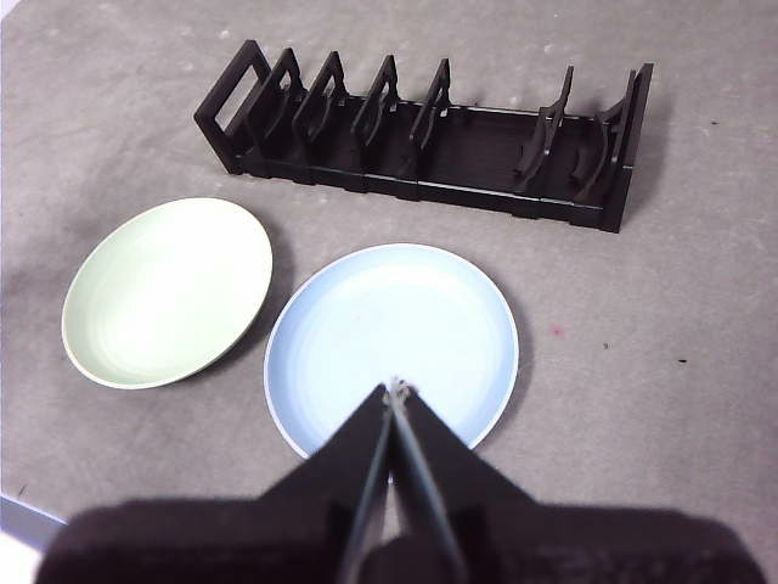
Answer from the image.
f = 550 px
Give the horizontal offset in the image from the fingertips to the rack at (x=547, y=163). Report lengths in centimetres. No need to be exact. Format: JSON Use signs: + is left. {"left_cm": -14}
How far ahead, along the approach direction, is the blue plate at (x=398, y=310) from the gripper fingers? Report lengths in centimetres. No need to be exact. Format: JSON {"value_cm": 32}
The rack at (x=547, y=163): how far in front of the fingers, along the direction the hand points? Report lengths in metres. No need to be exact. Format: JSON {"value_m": 0.40}
